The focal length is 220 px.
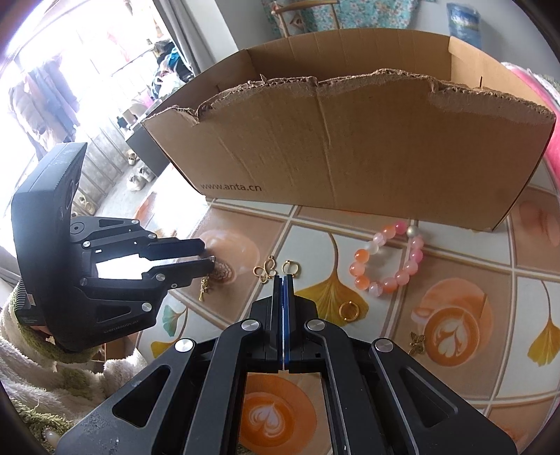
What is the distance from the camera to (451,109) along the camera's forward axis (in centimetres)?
6.4

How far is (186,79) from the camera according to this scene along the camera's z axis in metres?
1.308

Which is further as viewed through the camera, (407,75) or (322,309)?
(322,309)

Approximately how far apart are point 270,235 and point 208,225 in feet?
0.234

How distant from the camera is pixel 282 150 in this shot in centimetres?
13.0

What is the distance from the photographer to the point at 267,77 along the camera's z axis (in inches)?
10.81

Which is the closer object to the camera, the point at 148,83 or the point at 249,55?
the point at 249,55

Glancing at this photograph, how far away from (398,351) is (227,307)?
125 mm

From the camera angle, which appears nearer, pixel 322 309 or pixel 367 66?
pixel 322 309

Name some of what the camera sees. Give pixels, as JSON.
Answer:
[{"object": "counter", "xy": [472, 265]}]

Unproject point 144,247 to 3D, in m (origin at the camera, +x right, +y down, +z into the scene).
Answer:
(-0.118, 0.015, 0.150)

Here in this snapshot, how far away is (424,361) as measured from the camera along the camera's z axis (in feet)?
0.302

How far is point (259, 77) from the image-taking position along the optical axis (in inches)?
10.92

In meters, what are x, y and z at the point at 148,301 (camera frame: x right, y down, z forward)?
(-0.092, 0.048, 0.117)

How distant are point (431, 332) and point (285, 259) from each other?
0.380 ft

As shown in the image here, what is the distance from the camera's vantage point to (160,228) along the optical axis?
0.751 ft

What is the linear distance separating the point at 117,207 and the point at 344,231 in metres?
1.893

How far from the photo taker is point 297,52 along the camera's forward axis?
227 mm
